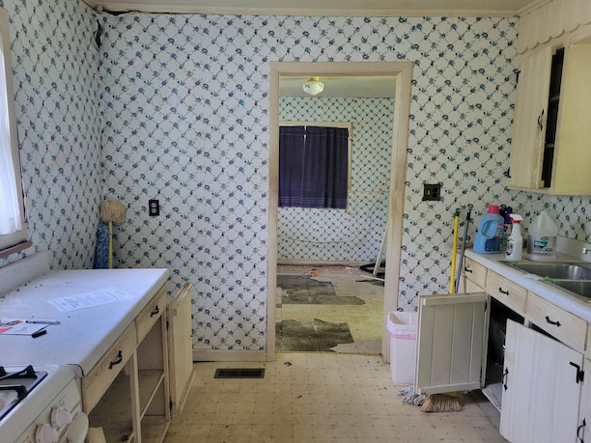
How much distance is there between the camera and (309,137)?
5704 mm

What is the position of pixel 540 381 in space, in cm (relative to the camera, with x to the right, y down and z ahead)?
(108, 71, 183)

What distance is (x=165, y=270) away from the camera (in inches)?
83.9

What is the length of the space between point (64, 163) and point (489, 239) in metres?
2.54

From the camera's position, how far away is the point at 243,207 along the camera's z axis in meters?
2.83

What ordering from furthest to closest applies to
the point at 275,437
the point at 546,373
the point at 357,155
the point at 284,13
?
the point at 357,155 > the point at 284,13 > the point at 275,437 > the point at 546,373

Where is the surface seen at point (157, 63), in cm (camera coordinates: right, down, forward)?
(-91, -105, 270)

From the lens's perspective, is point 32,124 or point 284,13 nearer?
point 32,124

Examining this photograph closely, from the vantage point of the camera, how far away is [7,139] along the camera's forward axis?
1.77m

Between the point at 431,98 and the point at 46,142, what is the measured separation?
2.31 m

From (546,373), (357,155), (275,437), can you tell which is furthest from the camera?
(357,155)

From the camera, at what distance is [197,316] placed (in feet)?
9.65

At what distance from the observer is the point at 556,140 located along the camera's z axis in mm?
2263

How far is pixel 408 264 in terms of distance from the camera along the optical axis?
2.88m

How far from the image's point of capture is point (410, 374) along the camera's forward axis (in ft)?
8.79

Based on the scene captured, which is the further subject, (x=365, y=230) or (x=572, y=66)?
(x=365, y=230)

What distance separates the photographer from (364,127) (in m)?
5.69

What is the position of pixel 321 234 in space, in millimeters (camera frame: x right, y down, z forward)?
(367, 180, 5876)

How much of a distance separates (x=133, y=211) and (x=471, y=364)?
2369 mm

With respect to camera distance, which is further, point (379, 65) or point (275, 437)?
point (379, 65)

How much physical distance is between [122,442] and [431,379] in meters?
1.63

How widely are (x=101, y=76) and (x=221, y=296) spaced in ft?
5.56

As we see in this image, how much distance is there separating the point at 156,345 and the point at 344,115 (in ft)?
14.4
